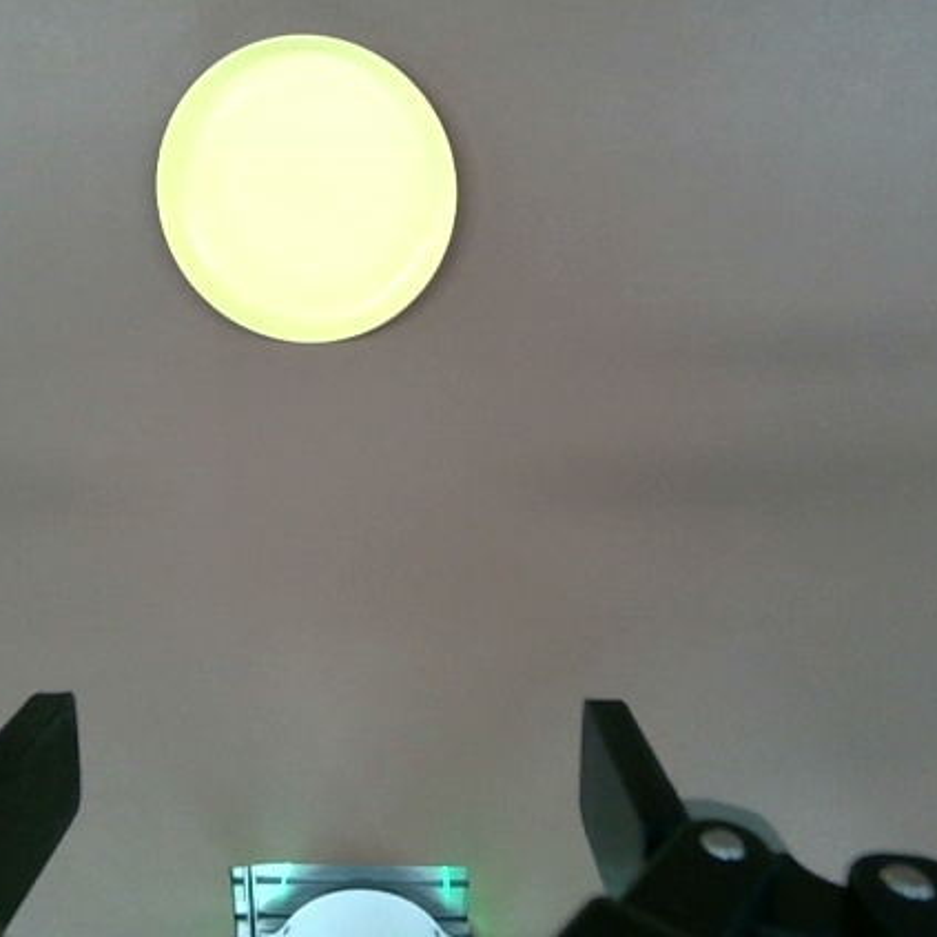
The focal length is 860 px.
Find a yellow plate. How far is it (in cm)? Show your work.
Pixel: (309, 189)
Endpoints: (306, 36), (306, 342)
Apparent span = 342 - 36 = 306 px
True span ≈ 18.6 cm
Distance = focal length · true span / apparent span = 860 · 18.6 / 306 = 52.3 cm
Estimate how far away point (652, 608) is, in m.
0.62
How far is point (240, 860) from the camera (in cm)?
69.3
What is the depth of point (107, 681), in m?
0.65
